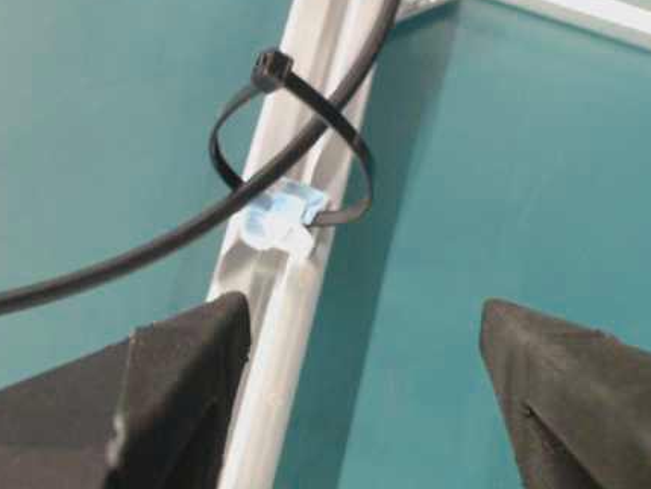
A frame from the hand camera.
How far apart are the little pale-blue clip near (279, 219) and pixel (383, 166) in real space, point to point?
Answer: roughly 6.6cm
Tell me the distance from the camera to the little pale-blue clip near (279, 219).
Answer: roughly 27.4cm
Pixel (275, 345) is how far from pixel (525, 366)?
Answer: roughly 14.8cm
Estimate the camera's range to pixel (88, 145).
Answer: roughly 31.0cm
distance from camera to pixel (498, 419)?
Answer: roughly 30.0cm
